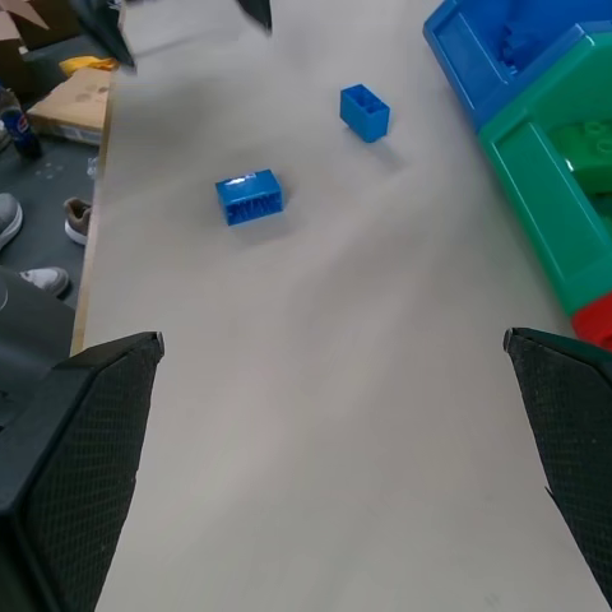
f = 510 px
the blue block located at <364, 111> long side:
0.037 m
the blue block located at <364, 111> observed depth:
0.307 m
the blue block located at <364, 111> est. width:
0.025 m
